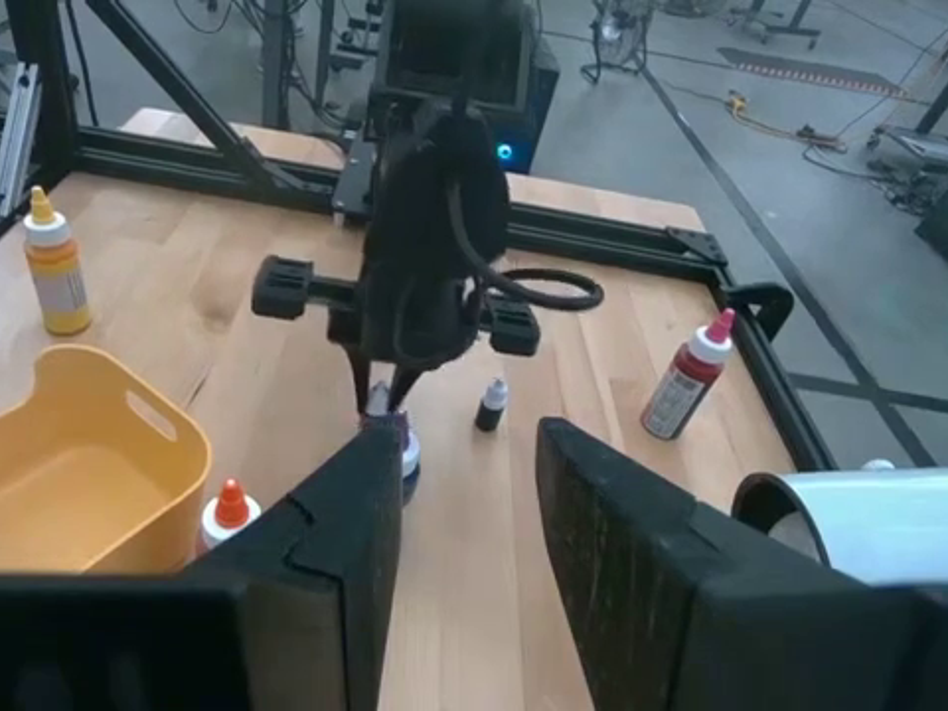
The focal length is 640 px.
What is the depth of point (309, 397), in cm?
49.4
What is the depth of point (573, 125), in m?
3.47
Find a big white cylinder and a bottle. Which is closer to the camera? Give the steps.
Big white cylinder: pixel (899, 524), depth: about 29.5 cm
Bottle: pixel (52, 247), depth: about 45.6 cm
Compare the depths: 29.5 < 45.6
Closer to the camera: big white cylinder
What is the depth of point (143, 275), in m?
0.57
